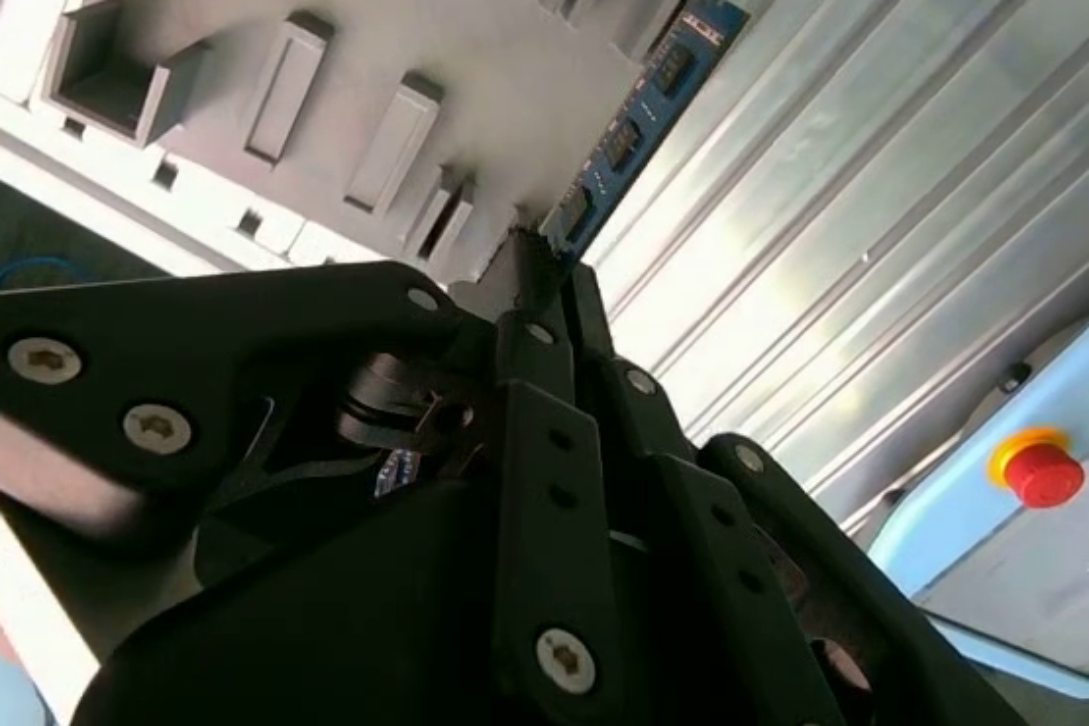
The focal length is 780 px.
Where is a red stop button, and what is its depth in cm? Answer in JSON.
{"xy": [1042, 473], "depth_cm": 34.0}
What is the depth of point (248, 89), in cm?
30.5
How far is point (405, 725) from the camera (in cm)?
6.3
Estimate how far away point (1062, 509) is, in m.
0.385
